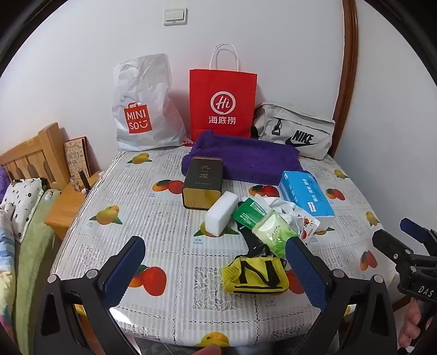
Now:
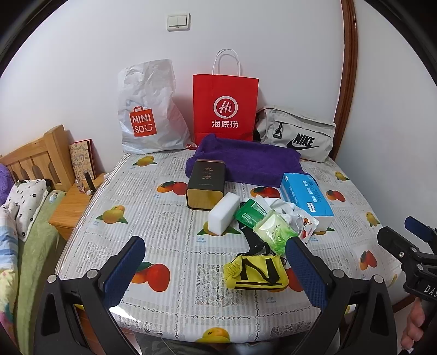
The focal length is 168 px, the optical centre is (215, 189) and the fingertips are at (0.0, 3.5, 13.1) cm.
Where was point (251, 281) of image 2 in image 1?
[251, 285]
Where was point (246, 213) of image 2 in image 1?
[245, 213]
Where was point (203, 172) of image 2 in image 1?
[200, 170]
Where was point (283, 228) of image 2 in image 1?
[284, 229]
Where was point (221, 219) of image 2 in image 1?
[219, 219]
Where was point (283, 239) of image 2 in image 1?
[283, 240]
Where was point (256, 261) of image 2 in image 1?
[255, 263]
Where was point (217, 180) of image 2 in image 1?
[214, 178]
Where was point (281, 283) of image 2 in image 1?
[281, 286]
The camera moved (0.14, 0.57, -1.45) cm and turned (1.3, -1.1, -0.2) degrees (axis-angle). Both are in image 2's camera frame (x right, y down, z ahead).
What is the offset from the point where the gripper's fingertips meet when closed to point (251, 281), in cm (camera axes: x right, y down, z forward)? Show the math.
In image 1: (251, 285)
Lens distortion: too large to triangulate
Depth by eye: about 22.6 cm
Right of the camera: about 5.6 cm
Down from the camera: about 14.2 cm
From the fingertips = (right, down, depth) - fingertips = (5.6, 14.2, 22.6) - (0.0, 3.5, 13.1) = (5.6, 10.7, 9.5) cm
Between the fingers? no
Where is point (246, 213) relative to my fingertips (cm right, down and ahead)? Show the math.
In image 1: (245, 213)
Lens distortion: small
Without the rotation = (245, 213) rotated by (-1.3, 1.1, 0.2) degrees = (248, 217)
Parallax in y = 217 - 213 = 4 px, too small to triangulate
Depth by eye: about 34.0 cm
Right of the camera = (x - centre x) * depth / focal length = (246 - 215) * 34.0 / 168 = 6.3 cm
Down from the camera = (y - centre y) * depth / focal length = (213 - 189) * 34.0 / 168 = 4.9 cm
From the fingertips = (right, down, depth) - fingertips = (6.3, 4.9, 34.0) - (0.0, 3.5, 13.1) = (6.3, 1.4, 20.9) cm
Between the fingers? no
